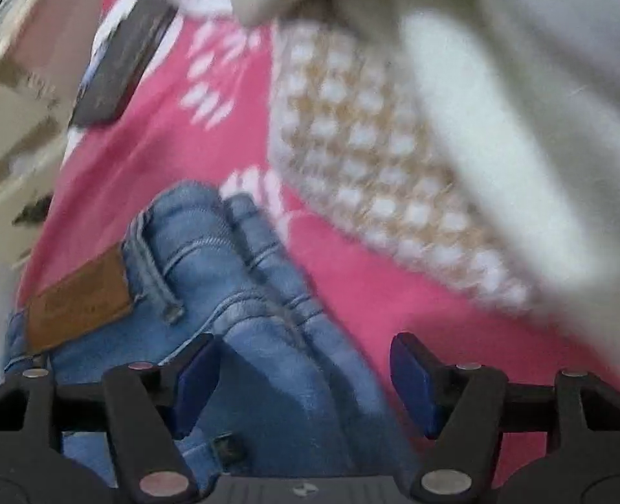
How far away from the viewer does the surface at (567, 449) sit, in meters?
0.060
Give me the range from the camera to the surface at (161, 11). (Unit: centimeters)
36.5
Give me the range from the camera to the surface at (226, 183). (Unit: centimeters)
25.0
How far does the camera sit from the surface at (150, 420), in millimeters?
73
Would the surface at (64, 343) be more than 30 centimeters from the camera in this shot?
no
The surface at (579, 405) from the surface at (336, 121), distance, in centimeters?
12.0
